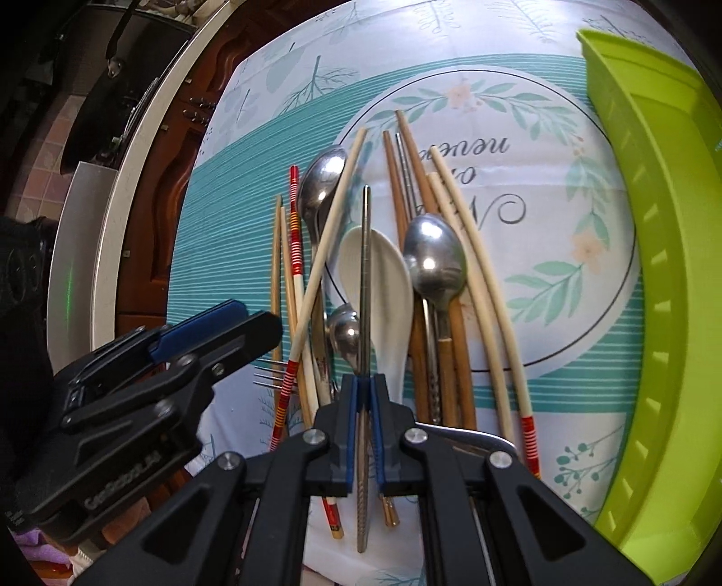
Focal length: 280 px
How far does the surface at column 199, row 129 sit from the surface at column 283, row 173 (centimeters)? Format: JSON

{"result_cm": 39.9}

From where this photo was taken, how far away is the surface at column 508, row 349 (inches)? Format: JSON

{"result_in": 4.5}

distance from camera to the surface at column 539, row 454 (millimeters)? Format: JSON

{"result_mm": 103}

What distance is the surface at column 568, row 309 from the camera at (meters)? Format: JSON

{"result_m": 0.103}

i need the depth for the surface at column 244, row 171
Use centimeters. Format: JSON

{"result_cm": 22.8}

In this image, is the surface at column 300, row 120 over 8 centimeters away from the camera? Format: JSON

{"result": true}

